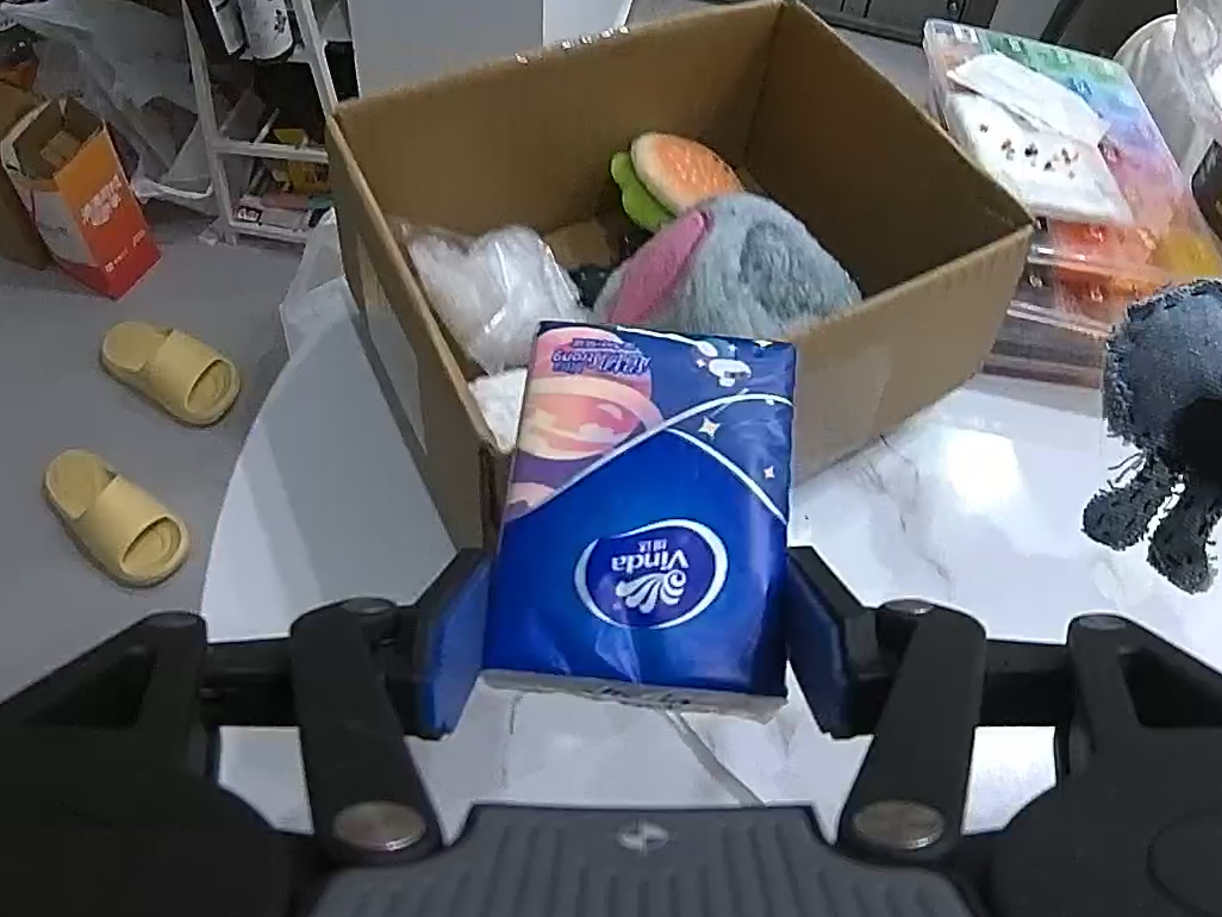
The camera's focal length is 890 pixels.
Input: Which has more distance from the camera: the toy located at (731, 267) or the cardboard box located at (63, 164)?
Output: the cardboard box
